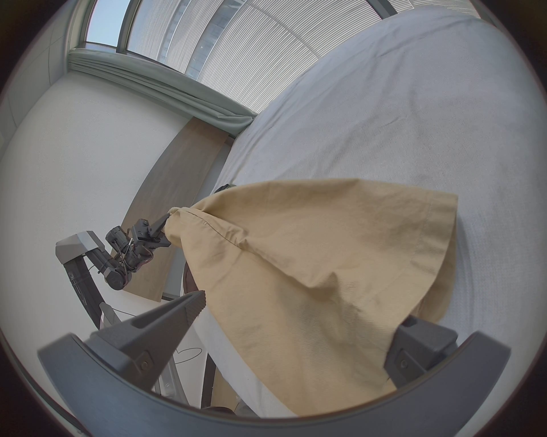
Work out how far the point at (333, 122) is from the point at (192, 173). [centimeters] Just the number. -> 107.4
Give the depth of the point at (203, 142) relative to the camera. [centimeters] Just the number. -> 111.9
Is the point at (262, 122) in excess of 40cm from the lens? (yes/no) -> Yes
